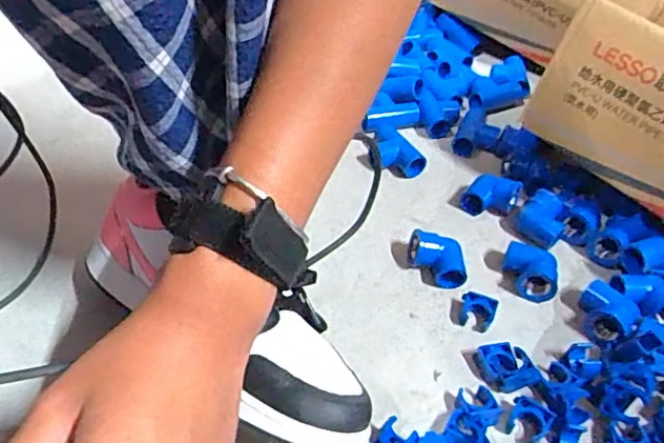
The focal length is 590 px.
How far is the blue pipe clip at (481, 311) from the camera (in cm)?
48.6
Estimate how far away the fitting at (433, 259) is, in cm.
51.3
